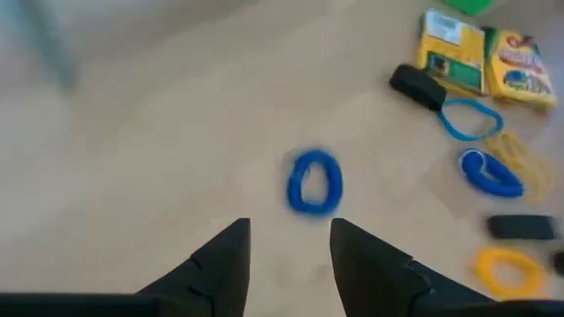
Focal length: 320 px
The tool-frame vertical offset from the gripper line to the yellow box at pixel [517, 77] comes out to 4.3 centimetres up.
To be in line with the yellow box at pixel [517, 77], the fingertips should slide 26.8 centimetres to the right.
The approach depth from the fingertips to the yellow box at pixel [517, 77] is about 25.9 centimetres.
